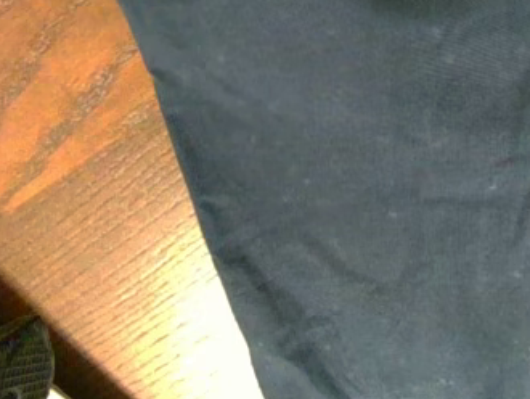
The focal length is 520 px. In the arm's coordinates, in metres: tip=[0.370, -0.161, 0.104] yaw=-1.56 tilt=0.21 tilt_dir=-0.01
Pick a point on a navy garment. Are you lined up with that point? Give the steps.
Navy garment: at (485, 68)
Spot straight below the gripper: (303, 194)
Offset right in the picture ≈ 0.060 m
Offset up in the picture ≈ 0.049 m
Picture right, in the arm's axes = (cos(yaw), sin(yaw)) = (cos(-1.56), sin(-1.56)) = (0.011, -1.000)
Picture up, in the arm's axes = (-sin(yaw), cos(yaw)) = (1.000, 0.011)
Move = offset right × picture right + offset up × picture up = 0.060 × (0.011, -1.000) + 0.049 × (1.000, 0.011) = (0.050, -0.059) m
Goal = tip + move = (0.370, -0.161) + (0.050, -0.059) = (0.420, -0.220) m
Length of the move = √(0.050² + (-0.059)²) = 0.077 m
Lined up (within 0.02 m)? 0.077 ≥ 0.02, so no
